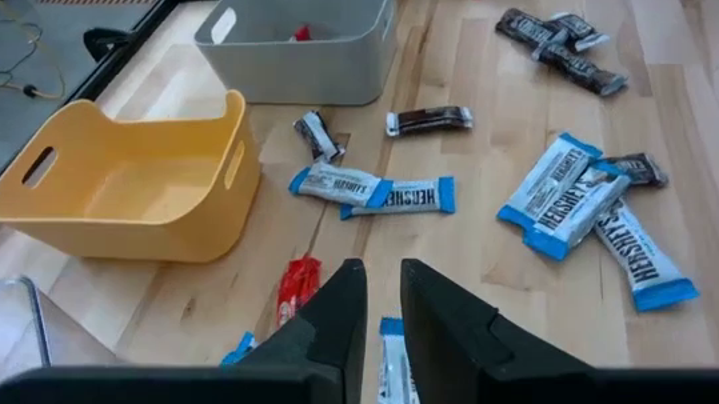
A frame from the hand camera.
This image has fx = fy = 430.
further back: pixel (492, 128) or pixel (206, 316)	Pixel (492, 128)
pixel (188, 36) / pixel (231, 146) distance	0.364 meters
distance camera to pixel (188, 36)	0.600 meters
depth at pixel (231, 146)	0.326 meters
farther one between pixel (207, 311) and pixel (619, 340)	Pixel (207, 311)
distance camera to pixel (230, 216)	0.339 meters
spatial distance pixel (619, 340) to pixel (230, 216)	0.281 meters
